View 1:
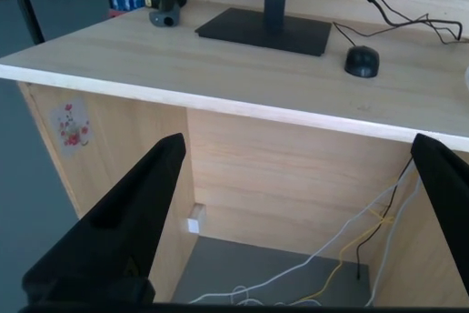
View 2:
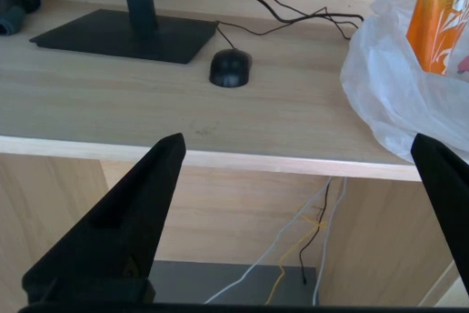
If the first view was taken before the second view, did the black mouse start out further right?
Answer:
Yes.
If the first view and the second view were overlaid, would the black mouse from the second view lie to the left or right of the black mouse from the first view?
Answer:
Left.
